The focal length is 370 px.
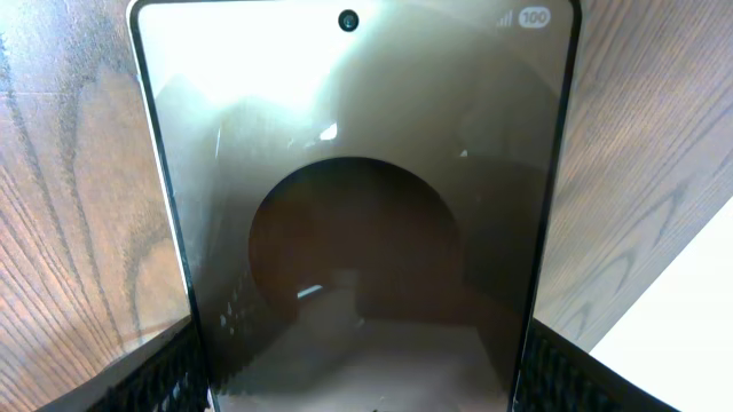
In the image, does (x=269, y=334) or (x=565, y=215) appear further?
(x=565, y=215)

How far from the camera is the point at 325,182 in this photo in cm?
7.5

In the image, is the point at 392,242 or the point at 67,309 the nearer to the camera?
the point at 392,242

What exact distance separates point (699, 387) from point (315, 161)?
64.4 cm

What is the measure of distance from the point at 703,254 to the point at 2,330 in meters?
0.691

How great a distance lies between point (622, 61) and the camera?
9.74 inches

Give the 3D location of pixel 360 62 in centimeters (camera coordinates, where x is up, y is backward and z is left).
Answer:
(2.6, -6.8, 0.2)

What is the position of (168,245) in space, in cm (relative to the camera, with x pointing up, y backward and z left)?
(-2.6, -24.5, 13.3)

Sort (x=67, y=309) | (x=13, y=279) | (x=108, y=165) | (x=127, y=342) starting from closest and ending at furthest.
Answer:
(x=108, y=165) → (x=13, y=279) → (x=67, y=309) → (x=127, y=342)

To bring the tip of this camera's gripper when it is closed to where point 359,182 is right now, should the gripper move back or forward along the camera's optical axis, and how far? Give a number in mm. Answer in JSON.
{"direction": "back", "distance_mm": 20}

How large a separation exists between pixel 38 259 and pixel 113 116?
0.379ft

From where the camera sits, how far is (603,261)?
1.397ft

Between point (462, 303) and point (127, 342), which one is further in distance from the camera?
point (127, 342)

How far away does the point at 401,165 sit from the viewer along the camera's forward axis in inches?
2.91

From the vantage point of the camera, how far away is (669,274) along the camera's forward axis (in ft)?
1.619

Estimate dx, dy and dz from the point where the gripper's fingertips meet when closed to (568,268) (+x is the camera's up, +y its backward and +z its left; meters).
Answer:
(-0.035, -0.318, -0.223)

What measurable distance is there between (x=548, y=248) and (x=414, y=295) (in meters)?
0.339

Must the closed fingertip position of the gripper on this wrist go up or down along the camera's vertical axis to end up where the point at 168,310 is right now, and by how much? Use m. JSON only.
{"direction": "down", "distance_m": 0.047}

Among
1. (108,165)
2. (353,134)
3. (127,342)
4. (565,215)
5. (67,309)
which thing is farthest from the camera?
(565,215)

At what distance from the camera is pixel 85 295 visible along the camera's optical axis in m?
0.254

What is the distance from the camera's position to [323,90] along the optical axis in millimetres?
69

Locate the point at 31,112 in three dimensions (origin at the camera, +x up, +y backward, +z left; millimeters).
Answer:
(44, -174, 159)

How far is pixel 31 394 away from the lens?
303 millimetres

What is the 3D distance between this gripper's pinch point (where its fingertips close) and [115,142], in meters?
0.177

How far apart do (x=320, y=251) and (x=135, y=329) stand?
0.287 meters

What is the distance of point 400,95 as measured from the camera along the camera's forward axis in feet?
0.229

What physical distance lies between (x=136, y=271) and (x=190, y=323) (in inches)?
8.19
